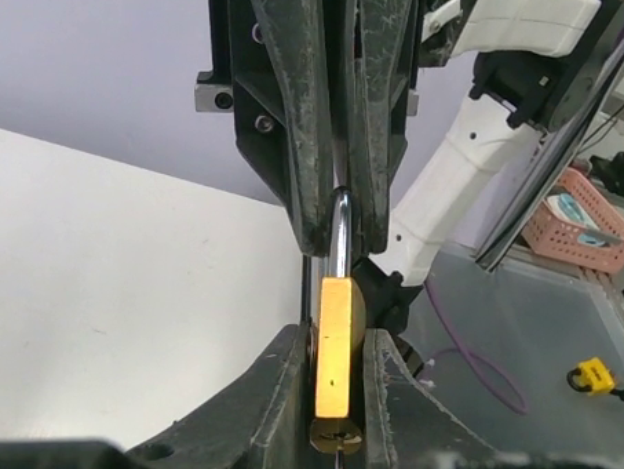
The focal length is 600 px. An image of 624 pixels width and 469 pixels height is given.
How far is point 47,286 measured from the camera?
0.640 meters

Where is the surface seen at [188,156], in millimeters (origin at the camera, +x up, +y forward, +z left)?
(111, 889, 177)

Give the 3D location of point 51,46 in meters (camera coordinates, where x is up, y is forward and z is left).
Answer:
(0.238, 0.799, 0.328)

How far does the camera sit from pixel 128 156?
2.920ft

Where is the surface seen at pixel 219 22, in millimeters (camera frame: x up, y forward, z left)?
(67, 197, 29)

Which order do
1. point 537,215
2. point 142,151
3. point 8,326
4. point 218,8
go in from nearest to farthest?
point 218,8 → point 8,326 → point 142,151 → point 537,215

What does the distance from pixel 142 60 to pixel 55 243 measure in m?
0.272

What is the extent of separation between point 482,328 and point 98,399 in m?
0.515

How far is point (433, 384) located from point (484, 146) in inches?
12.43

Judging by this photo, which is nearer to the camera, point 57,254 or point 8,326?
point 8,326

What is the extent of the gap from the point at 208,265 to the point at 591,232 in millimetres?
679

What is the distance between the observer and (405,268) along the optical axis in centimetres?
58.0

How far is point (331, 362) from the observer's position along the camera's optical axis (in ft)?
0.418

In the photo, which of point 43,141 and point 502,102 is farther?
point 43,141

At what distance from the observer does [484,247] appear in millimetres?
950

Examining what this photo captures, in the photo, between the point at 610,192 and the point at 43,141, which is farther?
the point at 610,192

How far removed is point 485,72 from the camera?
52.5 cm

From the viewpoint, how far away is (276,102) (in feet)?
0.598

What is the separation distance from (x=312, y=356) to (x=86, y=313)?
0.555 meters

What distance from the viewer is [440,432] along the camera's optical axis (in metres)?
0.080

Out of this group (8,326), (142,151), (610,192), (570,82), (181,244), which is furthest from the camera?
(610,192)

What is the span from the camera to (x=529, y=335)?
851 mm

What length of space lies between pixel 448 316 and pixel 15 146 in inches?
24.05
